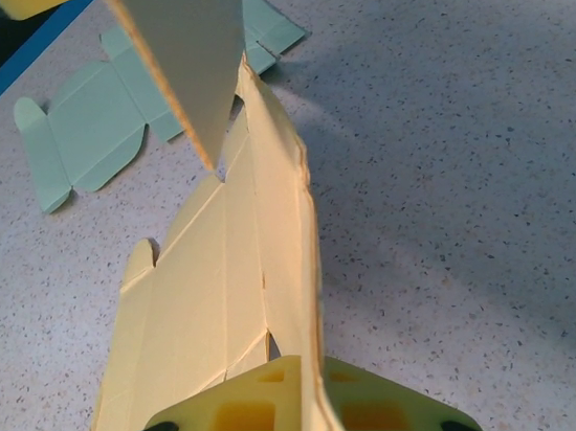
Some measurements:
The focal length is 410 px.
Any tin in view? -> No
What's the distance to point (482,104) from the camera position? -> Roughly 29.7 cm
Find any thin yellow panel and give the pixel. -> (217,273)
